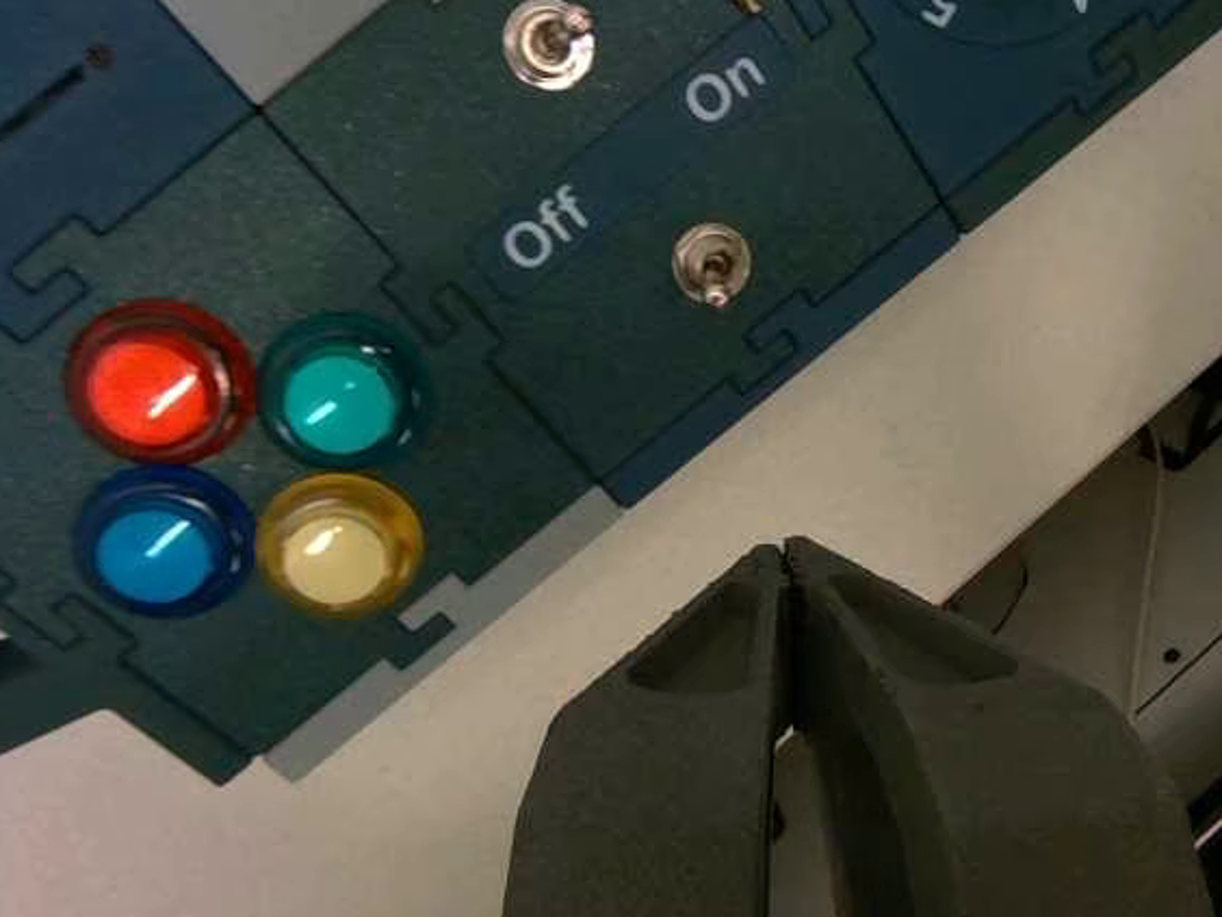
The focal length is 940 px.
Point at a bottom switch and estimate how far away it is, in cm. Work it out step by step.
Position in the image: (711, 265)
Opposite edges: (712, 224), (712, 306)
Size in pixels = 306 - 224 = 82 px
Real size ≈ 1.7 cm
Distance = focal length * real size / size in pixels = 940 * 1.7 / 82 = 19.5 cm
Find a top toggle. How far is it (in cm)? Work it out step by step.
Position in the image: (547, 44)
Opposite edges: (503, 45), (594, 45)
Size in pixels = 594 - 503 = 91 px
Real size ≈ 1.7 cm
Distance = focal length * real size / size in pixels = 940 * 1.7 / 91 = 17.6 cm
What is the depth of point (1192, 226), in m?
0.331
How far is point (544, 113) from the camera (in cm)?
18.5
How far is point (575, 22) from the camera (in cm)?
18.0
